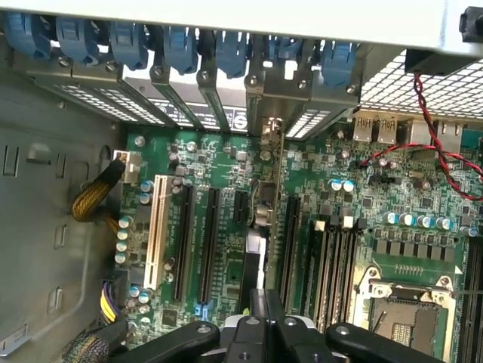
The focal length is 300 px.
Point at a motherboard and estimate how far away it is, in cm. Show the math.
Location: (364, 246)
Opposite edges: (120, 229), (468, 245)
Apparent size = sqrt((468 - 120)**2 + (245 - 229)**2) = 348 px
Actual size ~ 27.2 cm
Depth = focal length * actual size / apparent size = 300 * 27.2 / 348 = 23.4 cm
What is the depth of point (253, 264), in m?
0.160
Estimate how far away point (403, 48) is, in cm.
8.4
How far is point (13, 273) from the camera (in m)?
0.144
